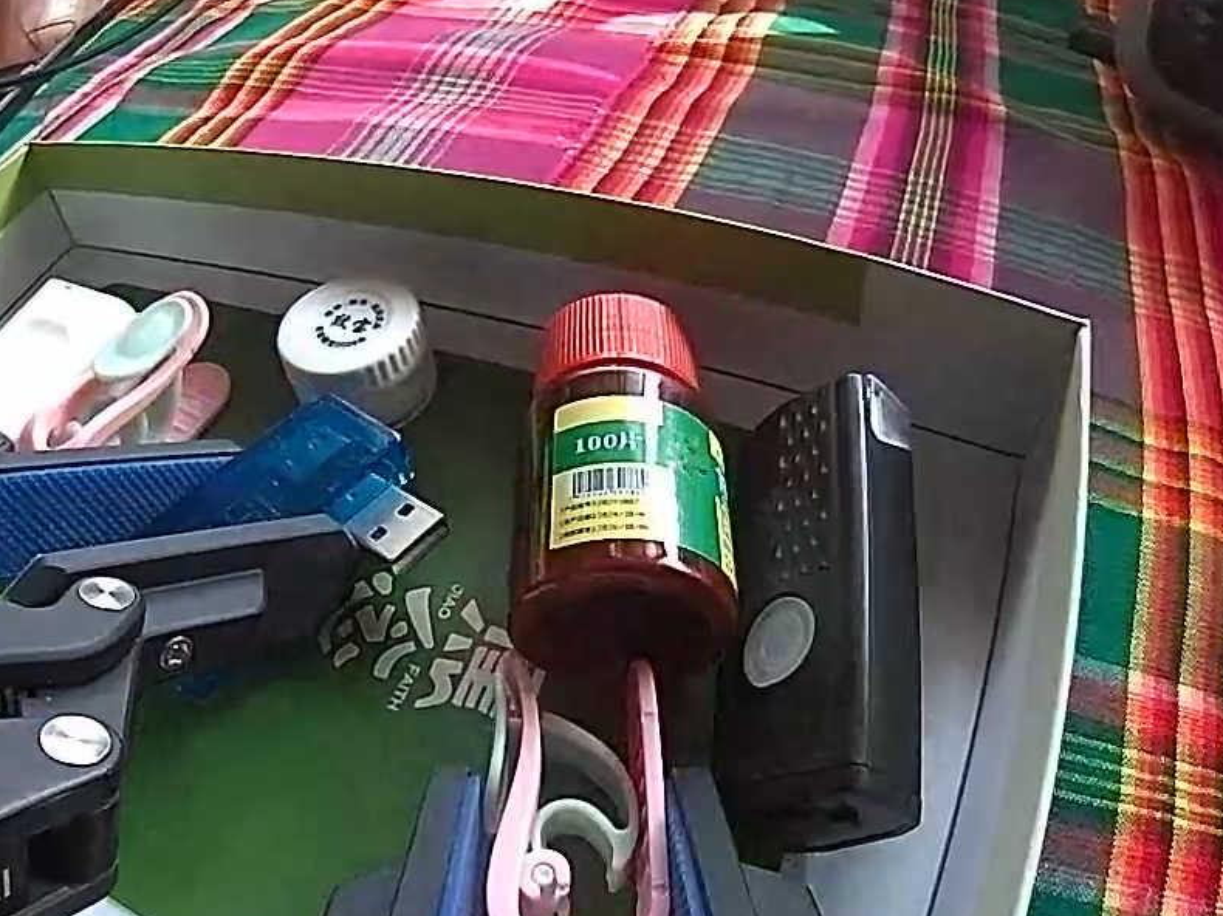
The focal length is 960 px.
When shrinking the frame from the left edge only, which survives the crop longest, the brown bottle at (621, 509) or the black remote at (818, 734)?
the black remote

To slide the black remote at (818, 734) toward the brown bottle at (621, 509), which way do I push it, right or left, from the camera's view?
left

